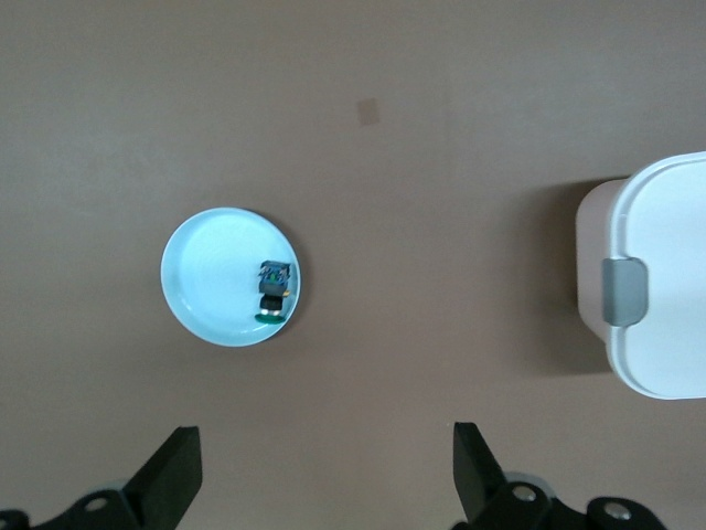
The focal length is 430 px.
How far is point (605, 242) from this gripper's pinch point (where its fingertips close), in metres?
0.36

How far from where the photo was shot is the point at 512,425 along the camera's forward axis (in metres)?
0.59

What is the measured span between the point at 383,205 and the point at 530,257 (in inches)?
7.84

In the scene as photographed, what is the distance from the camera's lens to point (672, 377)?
1.344 ft

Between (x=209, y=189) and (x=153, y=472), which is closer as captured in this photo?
(x=153, y=472)

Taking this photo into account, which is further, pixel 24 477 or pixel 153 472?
pixel 24 477

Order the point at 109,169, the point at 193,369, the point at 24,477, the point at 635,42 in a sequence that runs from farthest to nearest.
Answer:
the point at 24,477, the point at 193,369, the point at 109,169, the point at 635,42

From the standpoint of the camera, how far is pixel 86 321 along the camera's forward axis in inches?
23.54

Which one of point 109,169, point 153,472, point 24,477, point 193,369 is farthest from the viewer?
point 24,477

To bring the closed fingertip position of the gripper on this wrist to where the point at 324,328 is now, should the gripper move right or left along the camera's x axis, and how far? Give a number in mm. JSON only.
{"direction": "left", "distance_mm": 32}

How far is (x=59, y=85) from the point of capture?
539 millimetres

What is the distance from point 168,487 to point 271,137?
474 millimetres

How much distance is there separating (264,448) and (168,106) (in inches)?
19.09

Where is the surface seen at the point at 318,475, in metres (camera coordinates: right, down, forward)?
(-0.056, 0.301, 0.623)

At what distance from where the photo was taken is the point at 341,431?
607mm

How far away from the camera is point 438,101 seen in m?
0.52

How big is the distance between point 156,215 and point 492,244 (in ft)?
1.45

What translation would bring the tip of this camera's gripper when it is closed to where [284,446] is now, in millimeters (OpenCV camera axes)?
(-95, 194, 453)

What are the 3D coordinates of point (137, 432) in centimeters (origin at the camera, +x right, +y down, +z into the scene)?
(-32.4, 24.0, 62.6)

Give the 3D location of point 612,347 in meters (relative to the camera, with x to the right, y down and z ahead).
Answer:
(0.250, 0.076, 0.415)

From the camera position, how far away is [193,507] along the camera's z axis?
64.5 centimetres

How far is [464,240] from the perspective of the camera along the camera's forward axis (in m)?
0.55

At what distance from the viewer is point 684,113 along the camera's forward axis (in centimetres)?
50.3

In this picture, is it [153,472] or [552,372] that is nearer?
[153,472]

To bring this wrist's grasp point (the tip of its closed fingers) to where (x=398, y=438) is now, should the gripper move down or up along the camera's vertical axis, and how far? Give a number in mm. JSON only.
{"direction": "down", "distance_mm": 177}

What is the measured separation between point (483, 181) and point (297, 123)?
24.3 cm
